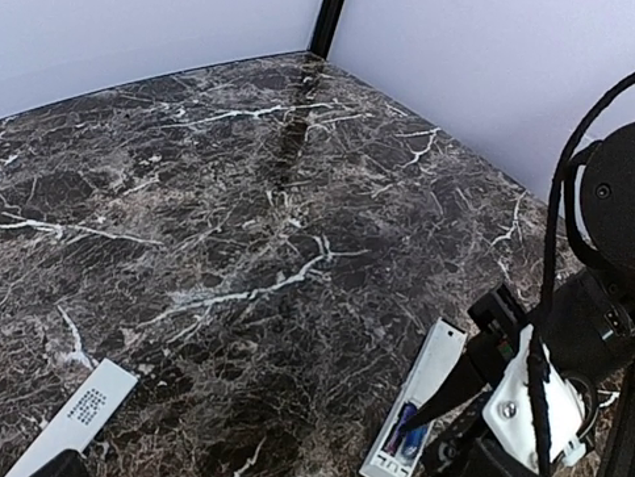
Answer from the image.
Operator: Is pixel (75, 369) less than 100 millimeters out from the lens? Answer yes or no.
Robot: no
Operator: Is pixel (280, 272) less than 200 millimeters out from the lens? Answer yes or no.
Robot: no
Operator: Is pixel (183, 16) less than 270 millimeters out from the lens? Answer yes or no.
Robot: no
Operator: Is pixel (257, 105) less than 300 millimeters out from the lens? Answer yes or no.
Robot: no
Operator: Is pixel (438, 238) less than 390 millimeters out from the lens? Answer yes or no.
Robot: no
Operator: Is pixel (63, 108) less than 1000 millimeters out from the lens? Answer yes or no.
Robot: yes
